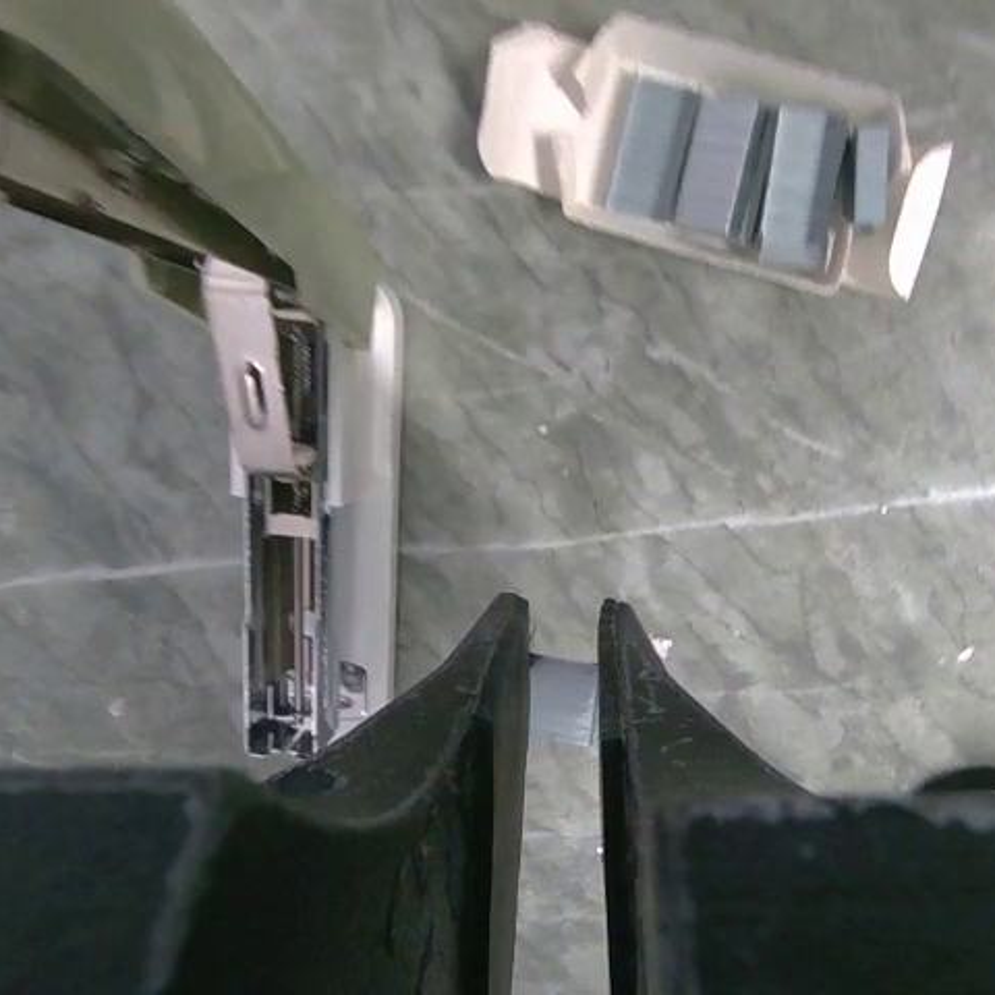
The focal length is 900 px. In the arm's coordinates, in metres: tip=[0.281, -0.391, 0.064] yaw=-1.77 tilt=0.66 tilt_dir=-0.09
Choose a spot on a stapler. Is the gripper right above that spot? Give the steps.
Stapler: pixel (3, 108)
Going straight down, the gripper lands at: (600, 531)
Error right in the picture ≈ -0.044 m
Error up in the picture ≈ 0.067 m
Picture right, in the arm's axes = (cos(yaw), sin(yaw)) = (cos(-1.77), sin(-1.77)) = (-0.198, -0.980)
Picture up, in the arm's axes = (-sin(yaw), cos(yaw)) = (0.980, -0.198)
Move = error right · picture right + error up · picture up = -0.044 · (-0.198, -0.980) + 0.067 · (0.980, -0.198) = (0.074, 0.030) m
Goal = tip + move = (0.281, -0.391) + (0.074, 0.030) = (0.355, -0.361) m
Length of the move = √(0.074² + 0.030²) = 0.080 m
Lined up (within 0.02 m)? 0.080 ≥ 0.02, so no
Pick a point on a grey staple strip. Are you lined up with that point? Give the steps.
Grey staple strip: pixel (662, 104)
Going straight down, the gripper lands at: (600, 531)
Error right in the picture ≈ 0.012 m
Error up in the picture ≈ 0.086 m
Picture right, in the arm's axes = (cos(yaw), sin(yaw)) = (cos(-1.77), sin(-1.77)) = (-0.198, -0.980)
Picture up, in the arm's axes = (-sin(yaw), cos(yaw)) = (0.980, -0.198)
Move = error right · picture right + error up · picture up = 0.012 · (-0.198, -0.980) + 0.086 · (0.980, -0.198) = (0.082, -0.029) m
Goal = tip + move = (0.281, -0.391) + (0.082, -0.029) = (0.363, -0.420) m
Length of the move = √(0.082² + (-0.029)²) = 0.087 m
Lined up (within 0.02 m)? 0.087 ≥ 0.02, so no
